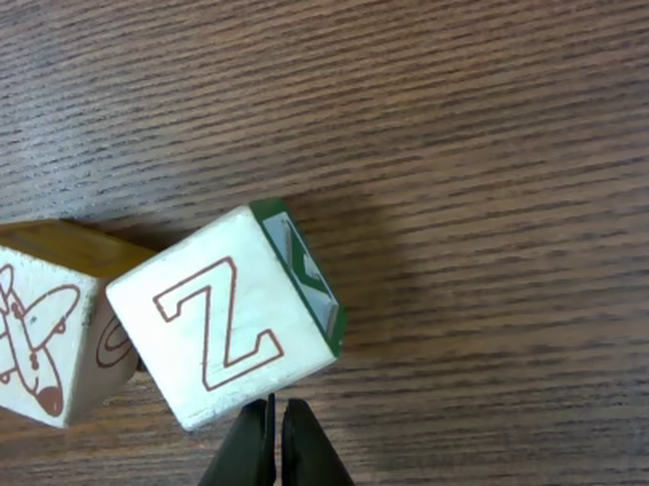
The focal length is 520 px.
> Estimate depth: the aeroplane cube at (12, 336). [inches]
3.6 inches
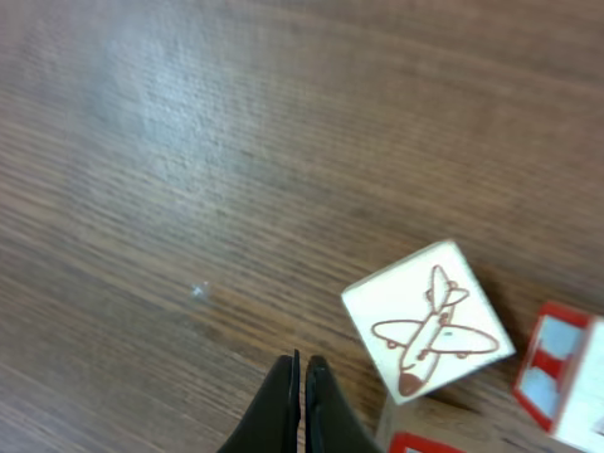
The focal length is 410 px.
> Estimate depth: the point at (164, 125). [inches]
5.7 inches
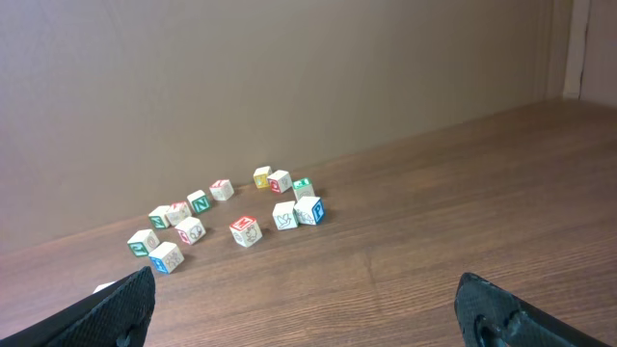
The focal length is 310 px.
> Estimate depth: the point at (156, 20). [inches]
20.1 inches
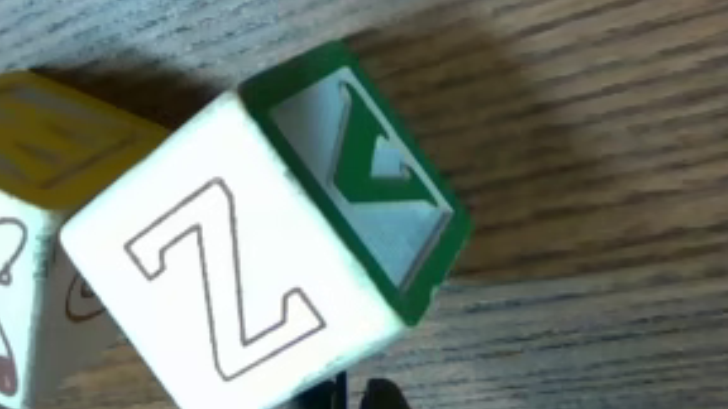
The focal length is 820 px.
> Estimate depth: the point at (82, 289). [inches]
4.1 inches
